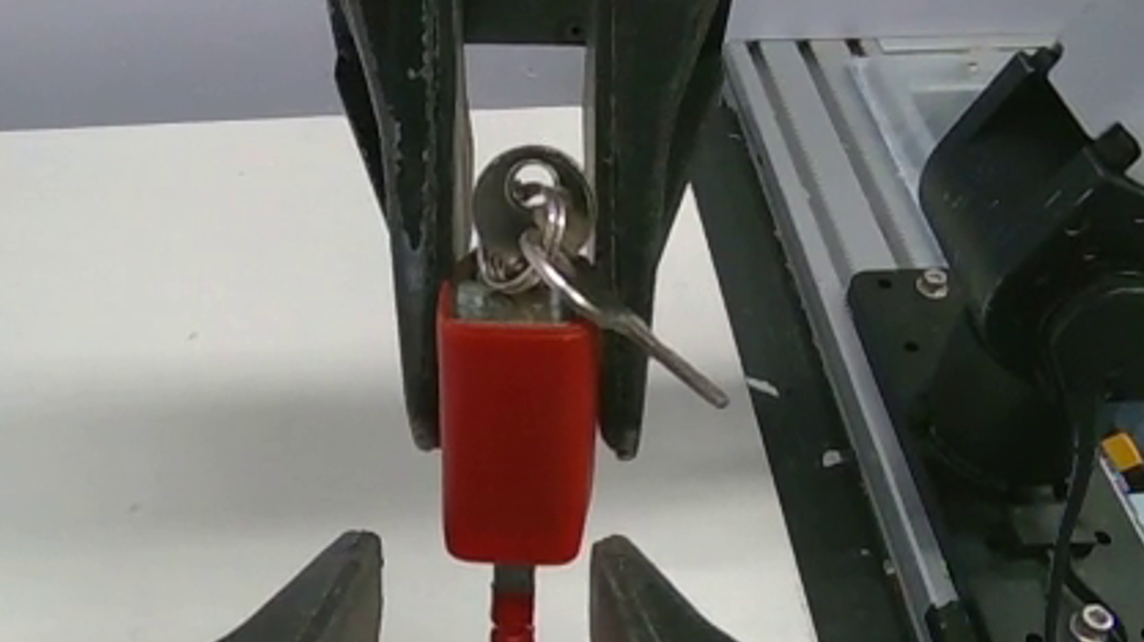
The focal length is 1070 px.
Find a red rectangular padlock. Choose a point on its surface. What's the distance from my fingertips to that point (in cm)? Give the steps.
Where the fingertips would meet: pixel (478, 554), depth ≈ 14.9 cm
Red rectangular padlock: pixel (514, 363), depth ≈ 11.7 cm
Ahead = object depth - fingertip depth = 11.7 - 14.9 = -3.2 cm
Right of the fingertips ≈ 0.5 cm
Down from the fingertips ≈ -2.5 cm
Distance = √(ahead² + right² + down²) = √((-3.2)² + 0.5² + (-2.5)²) = 4.1 cm
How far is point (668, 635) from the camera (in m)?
0.106
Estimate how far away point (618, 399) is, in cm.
13.8
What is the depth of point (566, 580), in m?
0.388
